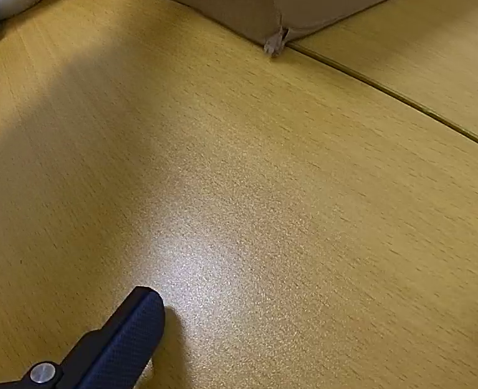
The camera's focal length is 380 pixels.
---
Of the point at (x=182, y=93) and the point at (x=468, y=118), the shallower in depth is the point at (x=468, y=118).
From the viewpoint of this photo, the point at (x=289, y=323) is 119 mm away.
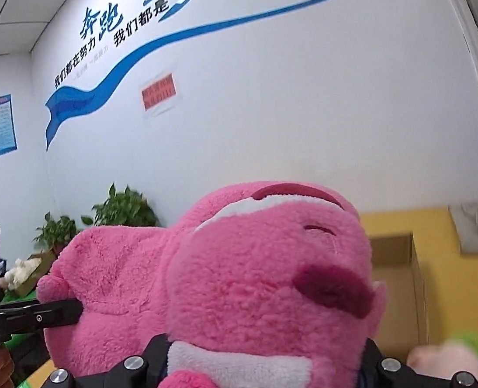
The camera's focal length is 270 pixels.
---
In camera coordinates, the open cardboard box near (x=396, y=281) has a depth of 486 mm.
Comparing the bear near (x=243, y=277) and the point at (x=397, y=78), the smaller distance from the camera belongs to the bear near (x=243, y=277).
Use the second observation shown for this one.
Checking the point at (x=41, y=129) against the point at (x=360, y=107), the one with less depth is the point at (x=360, y=107).
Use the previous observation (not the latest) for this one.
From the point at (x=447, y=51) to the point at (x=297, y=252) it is 145 mm.
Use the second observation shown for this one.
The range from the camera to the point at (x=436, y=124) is 776 mm.
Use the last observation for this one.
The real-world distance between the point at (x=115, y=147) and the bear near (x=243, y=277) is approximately 1701 mm.
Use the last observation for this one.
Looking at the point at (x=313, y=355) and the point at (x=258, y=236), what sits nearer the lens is the point at (x=313, y=355).
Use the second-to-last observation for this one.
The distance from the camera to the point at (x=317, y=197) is 143 mm.
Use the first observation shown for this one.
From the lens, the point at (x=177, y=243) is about 143 mm away.
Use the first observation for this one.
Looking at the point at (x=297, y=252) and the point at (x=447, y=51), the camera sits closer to the point at (x=297, y=252).
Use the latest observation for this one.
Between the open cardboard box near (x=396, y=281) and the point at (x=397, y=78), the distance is 740 mm.
